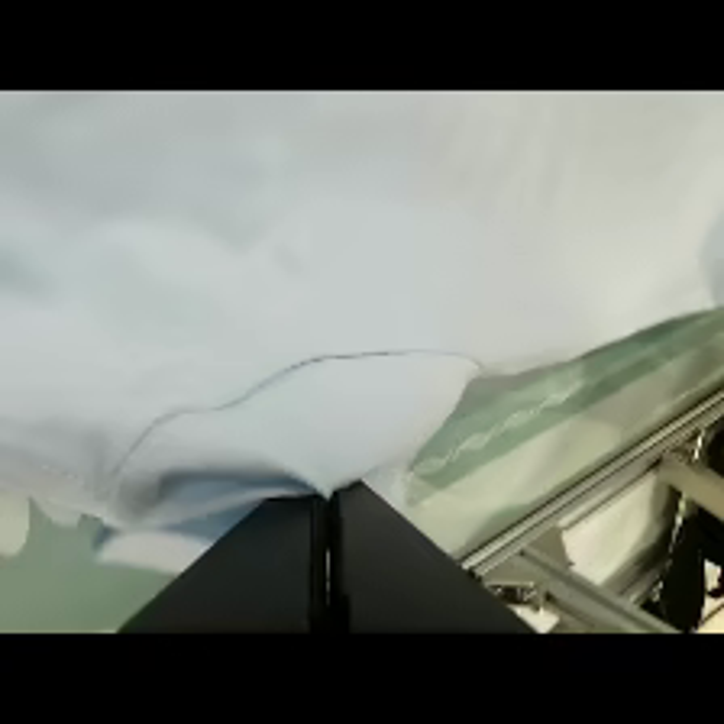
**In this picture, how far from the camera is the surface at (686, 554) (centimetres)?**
It's roughly 63.2 centimetres from the lens.

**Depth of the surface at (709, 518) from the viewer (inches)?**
Approximately 24.1 inches.

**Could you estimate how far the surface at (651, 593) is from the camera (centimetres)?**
64.6 centimetres, roughly.

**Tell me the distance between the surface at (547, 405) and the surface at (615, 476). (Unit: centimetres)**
It's about 12.0 centimetres.

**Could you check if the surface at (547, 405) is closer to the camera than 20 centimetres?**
No.

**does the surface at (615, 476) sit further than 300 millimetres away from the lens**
Yes.

